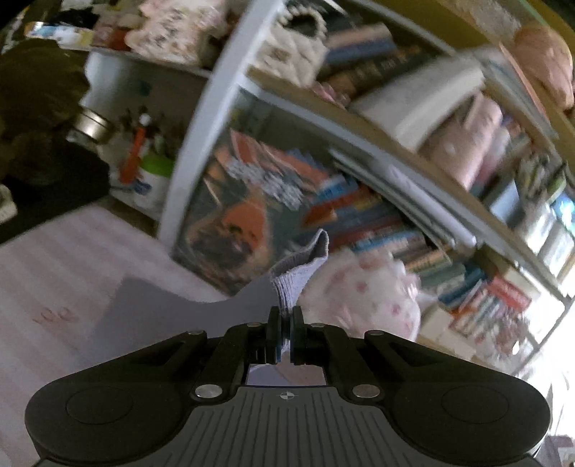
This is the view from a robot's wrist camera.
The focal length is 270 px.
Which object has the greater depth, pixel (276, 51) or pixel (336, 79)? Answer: pixel (336, 79)
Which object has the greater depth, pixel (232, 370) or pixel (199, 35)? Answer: pixel (199, 35)
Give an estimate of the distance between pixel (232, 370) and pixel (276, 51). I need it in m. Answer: 0.412 metres
